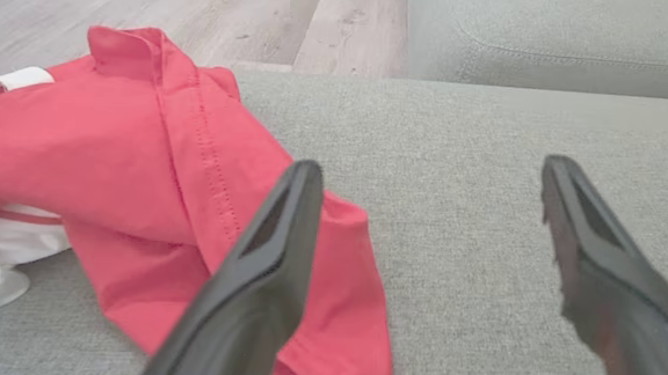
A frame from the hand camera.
<question>Tell me which of the surface at 266,1 and the surface at 476,256 is more distant from the lens. Use a full sentence.</question>
<answer>Of the surface at 266,1 and the surface at 476,256, the one sitting further away is the surface at 266,1.</answer>
<question>Tell me which of the surface at 356,34 and the surface at 245,260 is more distant from the lens. Use a full sentence.</question>
<answer>Of the surface at 356,34 and the surface at 245,260, the one sitting further away is the surface at 356,34.</answer>
<question>What distance separates the surface at 193,264 from the camera? Use a full sentence.</question>
<answer>The camera is separated from the surface at 193,264 by 10.1 in.</answer>
<question>How far into the scene is the surface at 71,215, counting from the camera? Tell me briefly.</question>
<answer>The scene depth at the surface at 71,215 is 10.0 in.</answer>
<question>How far away from the viewer does the surface at 528,259 sit? Use a full sentence.</question>
<answer>The camera sees the surface at 528,259 at a depth of 11.0 in.</answer>
<question>What's the length of the vector from the surface at 266,1 to the surface at 476,256? Use a full sentence.</question>
<answer>Measured point to point, the surface at 266,1 and the surface at 476,256 are 60.2 in apart.</answer>
